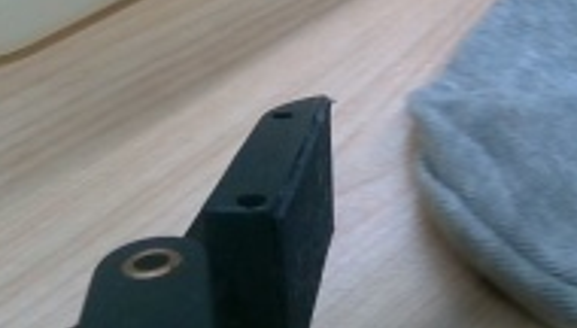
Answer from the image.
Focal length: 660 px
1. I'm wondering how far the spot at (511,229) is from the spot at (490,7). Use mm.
66
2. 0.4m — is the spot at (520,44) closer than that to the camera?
yes
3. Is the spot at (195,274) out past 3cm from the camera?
yes
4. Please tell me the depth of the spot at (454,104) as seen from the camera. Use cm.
14.1
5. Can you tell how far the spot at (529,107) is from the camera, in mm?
130
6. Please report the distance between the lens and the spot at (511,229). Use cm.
12.5
